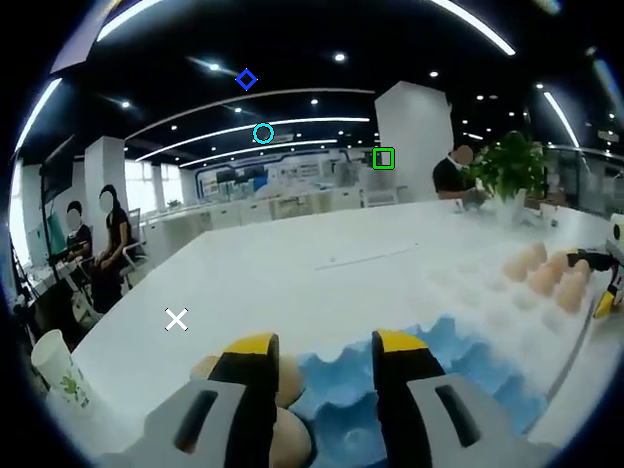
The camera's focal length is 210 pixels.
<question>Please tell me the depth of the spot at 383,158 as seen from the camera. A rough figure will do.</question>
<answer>12 ft</answer>
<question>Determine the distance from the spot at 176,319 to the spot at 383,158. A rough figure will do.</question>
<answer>13 ft</answer>
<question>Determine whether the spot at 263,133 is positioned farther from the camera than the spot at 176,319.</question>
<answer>Yes</answer>
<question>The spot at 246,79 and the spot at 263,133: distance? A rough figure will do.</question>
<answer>7 ft</answer>
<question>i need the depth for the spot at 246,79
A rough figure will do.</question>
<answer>8 ft</answer>
